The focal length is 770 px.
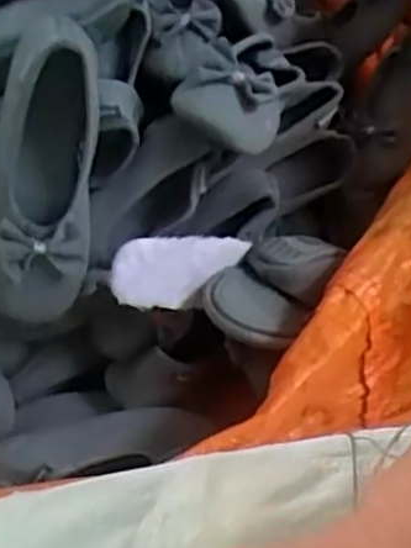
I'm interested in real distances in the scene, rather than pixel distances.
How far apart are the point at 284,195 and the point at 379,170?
0.401 feet

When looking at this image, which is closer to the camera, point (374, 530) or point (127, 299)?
point (374, 530)

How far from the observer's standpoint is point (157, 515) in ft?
1.214

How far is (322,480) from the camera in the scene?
38.7cm

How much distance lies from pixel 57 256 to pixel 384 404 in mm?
375

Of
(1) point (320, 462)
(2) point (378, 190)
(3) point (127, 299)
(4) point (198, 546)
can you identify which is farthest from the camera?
(2) point (378, 190)

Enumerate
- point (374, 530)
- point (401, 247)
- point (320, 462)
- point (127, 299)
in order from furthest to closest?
point (401, 247), point (127, 299), point (320, 462), point (374, 530)

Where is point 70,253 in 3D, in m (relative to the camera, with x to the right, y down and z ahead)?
(-0.113, -0.017, 0.644)

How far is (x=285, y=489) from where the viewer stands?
1.240 feet

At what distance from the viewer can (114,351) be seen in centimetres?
80.0

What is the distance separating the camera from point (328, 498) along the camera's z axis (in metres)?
0.376

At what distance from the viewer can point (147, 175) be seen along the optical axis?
0.736 m

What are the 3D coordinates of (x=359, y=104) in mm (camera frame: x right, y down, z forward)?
(191, -208, 996)

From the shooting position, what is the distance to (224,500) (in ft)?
1.218

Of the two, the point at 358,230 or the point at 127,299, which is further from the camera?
the point at 358,230

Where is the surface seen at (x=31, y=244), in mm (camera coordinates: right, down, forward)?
(-144, -24, 634)

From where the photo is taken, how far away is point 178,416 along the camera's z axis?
758 millimetres

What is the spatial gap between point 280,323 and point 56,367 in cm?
23.6

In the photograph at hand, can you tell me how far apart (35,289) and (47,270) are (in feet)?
0.063

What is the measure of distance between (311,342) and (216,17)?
0.391 metres

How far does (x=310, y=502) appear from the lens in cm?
37.3

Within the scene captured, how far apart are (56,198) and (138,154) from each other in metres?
0.111

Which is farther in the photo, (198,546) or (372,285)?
(372,285)
